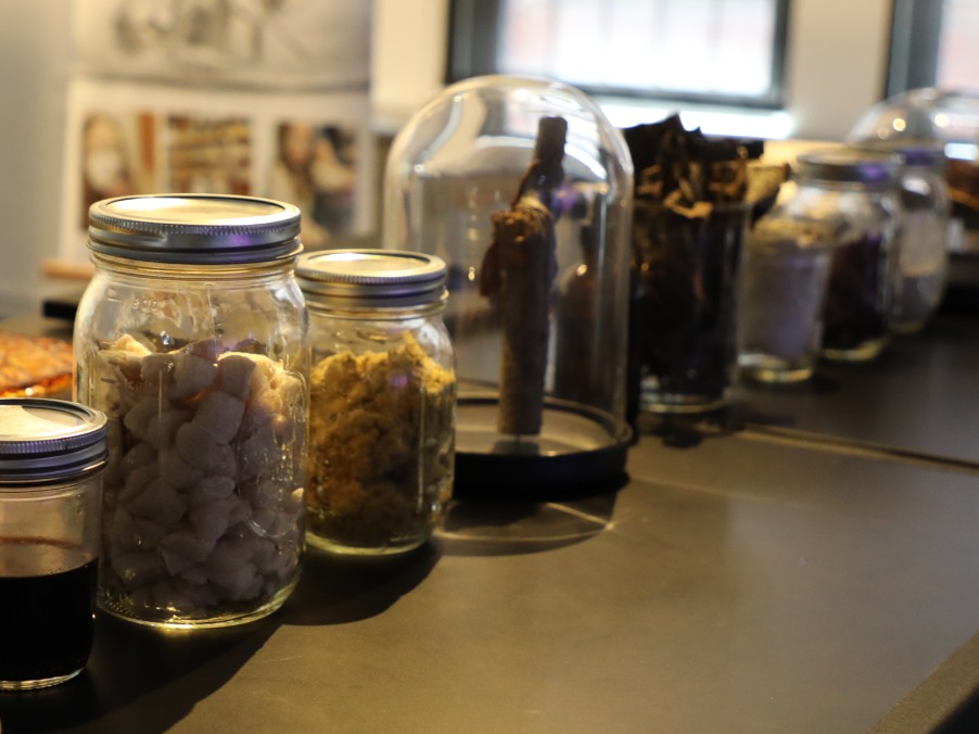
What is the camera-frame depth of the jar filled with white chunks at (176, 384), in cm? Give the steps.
Edges: (190, 193), (190, 627)
Real size across the line of sight: about 21.3 cm
Apparent size = 627 - 193 = 434 px
Focal length: about 1810 px
Depth = focal length * real size / apparent size = 1810 * 21.3 / 434 = 88.8 cm
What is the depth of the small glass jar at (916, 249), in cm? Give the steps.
Edges: (921, 144), (918, 331)
Real size across the line of sight: about 17.3 cm
Apparent size = sqrt((921 - 918)^2 + (331 - 144)^2) = 187 px
Depth = focal length * real size / apparent size = 1810 * 17.3 / 187 = 167.4 cm
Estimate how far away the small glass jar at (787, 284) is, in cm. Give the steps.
Edges: (794, 217), (771, 384)
Real size across the line of sight: about 13.8 cm
Apparent size = sqrt((794 - 771)^2 + (384 - 217)^2) = 169 px
Depth = focal length * real size / apparent size = 1810 * 13.8 / 169 = 147.8 cm
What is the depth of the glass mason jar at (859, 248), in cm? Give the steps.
Edges: (840, 147), (839, 361)
Real size across the line of sight: about 18.3 cm
Apparent size = sqrt((840 - 839)^2 + (361 - 147)^2) = 214 px
Depth = focal length * real size / apparent size = 1810 * 18.3 / 214 = 154.8 cm
